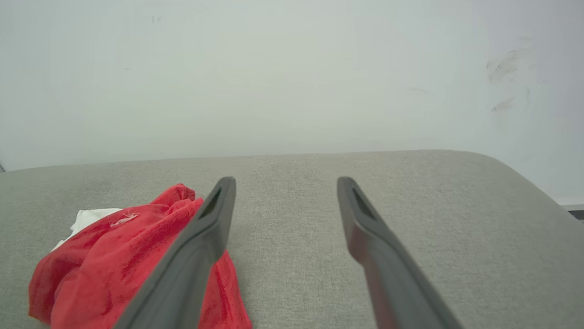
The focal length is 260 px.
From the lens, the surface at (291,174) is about 16.2 inches away.
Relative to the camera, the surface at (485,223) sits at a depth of 12.0 inches.
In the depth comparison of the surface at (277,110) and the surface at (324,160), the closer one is the surface at (324,160).
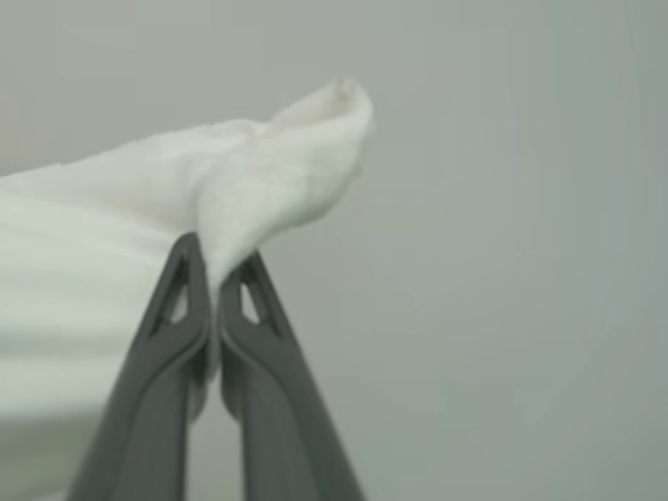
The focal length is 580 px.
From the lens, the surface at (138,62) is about 13.4 inches away.
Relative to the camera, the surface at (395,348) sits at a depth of 17.8 inches.
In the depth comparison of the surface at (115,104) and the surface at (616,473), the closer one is the surface at (115,104).
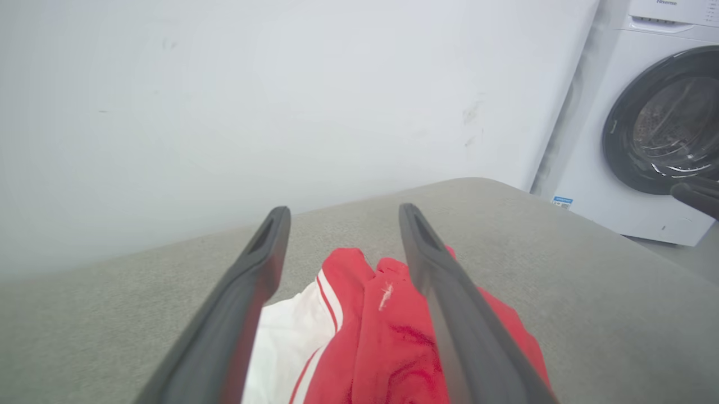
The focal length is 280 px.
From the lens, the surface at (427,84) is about 26.0 inches away.
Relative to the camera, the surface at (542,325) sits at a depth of 10.6 inches.
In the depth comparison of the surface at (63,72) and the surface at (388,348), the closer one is the surface at (388,348).
